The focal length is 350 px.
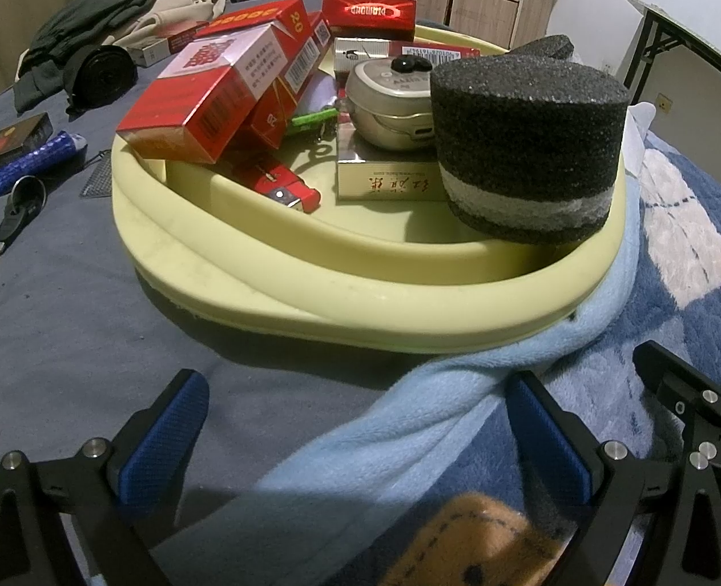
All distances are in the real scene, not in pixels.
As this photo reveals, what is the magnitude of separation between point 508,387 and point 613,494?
5.3 cm

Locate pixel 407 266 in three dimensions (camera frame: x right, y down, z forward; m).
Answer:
(0.014, -0.008, 0.102)

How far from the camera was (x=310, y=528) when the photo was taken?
0.073 meters

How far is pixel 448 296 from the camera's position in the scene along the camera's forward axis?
0.084 meters

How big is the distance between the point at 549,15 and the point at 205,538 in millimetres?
2159

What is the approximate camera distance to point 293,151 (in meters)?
0.172

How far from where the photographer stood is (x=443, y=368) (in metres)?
0.093

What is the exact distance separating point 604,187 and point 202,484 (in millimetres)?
151

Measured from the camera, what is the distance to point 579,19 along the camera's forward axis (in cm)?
112.6

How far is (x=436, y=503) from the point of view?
8.7 centimetres

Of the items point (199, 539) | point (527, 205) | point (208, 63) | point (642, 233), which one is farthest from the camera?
point (642, 233)

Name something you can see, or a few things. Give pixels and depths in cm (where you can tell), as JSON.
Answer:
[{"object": "blue ribbed handle", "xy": [33, 161]}, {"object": "round metal tin", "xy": [387, 99], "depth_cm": 11.4}, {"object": "pale yellow basin", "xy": [359, 276]}, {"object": "white box", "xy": [387, 179], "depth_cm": 14.3}, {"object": "car key", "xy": [11, 224]}]

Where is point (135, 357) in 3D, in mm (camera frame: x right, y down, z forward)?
(-83, 25, 109)

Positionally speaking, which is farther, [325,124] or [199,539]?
[325,124]

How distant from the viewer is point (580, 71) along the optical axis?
81 mm

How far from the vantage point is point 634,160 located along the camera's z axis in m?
0.167

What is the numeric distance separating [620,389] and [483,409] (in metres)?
0.060

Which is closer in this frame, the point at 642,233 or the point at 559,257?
the point at 559,257
